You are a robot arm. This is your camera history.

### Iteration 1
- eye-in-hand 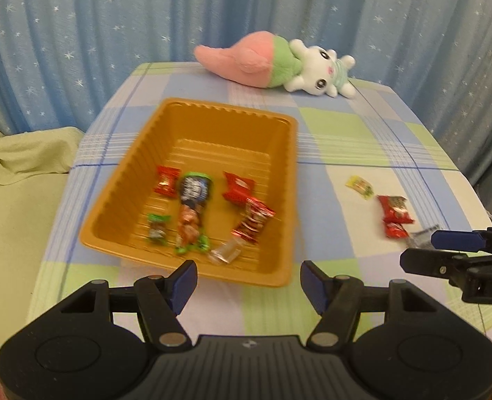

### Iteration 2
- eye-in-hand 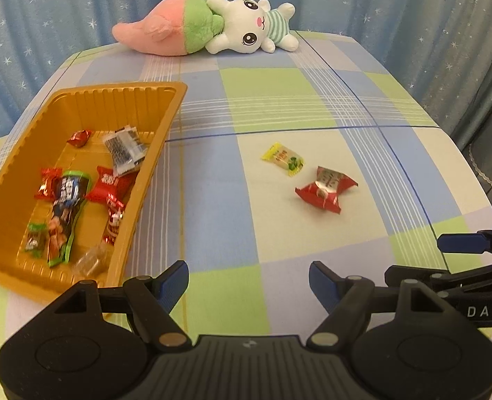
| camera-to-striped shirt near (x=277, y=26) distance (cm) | 44 |
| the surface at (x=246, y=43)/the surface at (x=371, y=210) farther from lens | surface at (x=246, y=43) |
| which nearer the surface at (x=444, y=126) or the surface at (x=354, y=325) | surface at (x=354, y=325) |
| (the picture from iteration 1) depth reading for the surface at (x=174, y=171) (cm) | 36 |
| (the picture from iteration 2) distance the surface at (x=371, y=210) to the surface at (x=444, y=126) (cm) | 117 |

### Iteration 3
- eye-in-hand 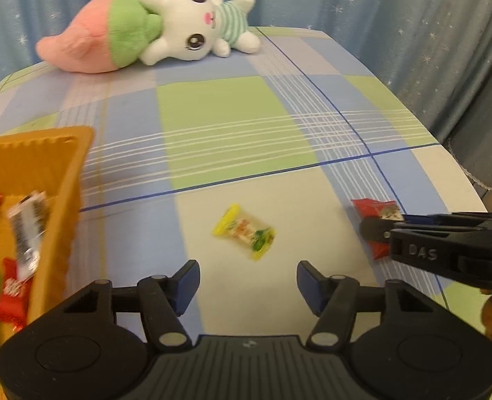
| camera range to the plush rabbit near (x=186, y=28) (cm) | 30 |
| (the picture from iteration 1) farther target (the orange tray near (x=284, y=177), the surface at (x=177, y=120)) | surface at (x=177, y=120) |
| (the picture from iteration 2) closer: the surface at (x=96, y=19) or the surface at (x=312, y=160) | surface at (x=312, y=160) |
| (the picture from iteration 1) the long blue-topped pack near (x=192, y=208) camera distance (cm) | 31 |
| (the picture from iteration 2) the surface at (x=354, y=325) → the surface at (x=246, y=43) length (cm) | 50 |
